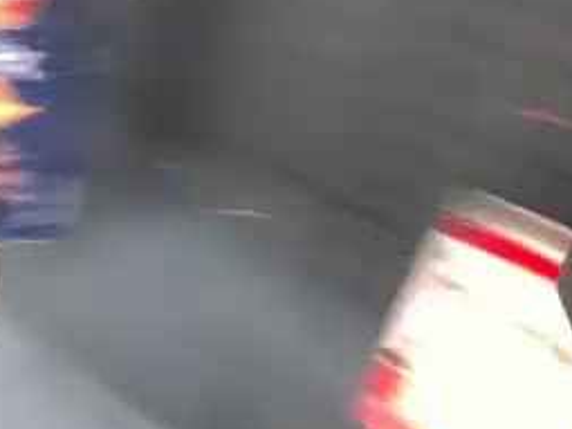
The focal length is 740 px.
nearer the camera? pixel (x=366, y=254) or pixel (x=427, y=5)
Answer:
pixel (x=427, y=5)
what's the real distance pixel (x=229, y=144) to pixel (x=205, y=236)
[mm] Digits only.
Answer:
63
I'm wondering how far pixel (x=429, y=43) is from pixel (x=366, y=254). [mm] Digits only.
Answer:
131
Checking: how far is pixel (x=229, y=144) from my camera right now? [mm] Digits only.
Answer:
464
